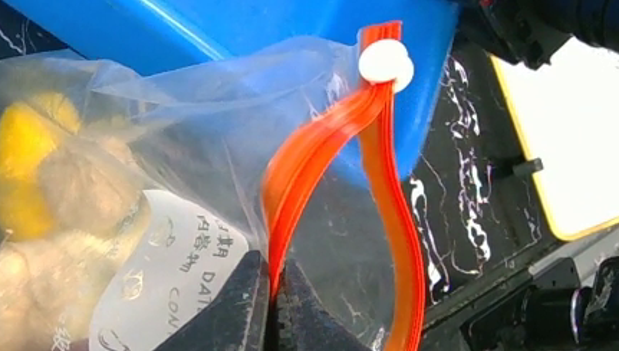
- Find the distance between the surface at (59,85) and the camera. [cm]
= 29.7
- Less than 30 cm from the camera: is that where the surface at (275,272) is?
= yes
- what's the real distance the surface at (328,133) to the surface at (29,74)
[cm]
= 24.0
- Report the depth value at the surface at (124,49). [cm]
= 32.4
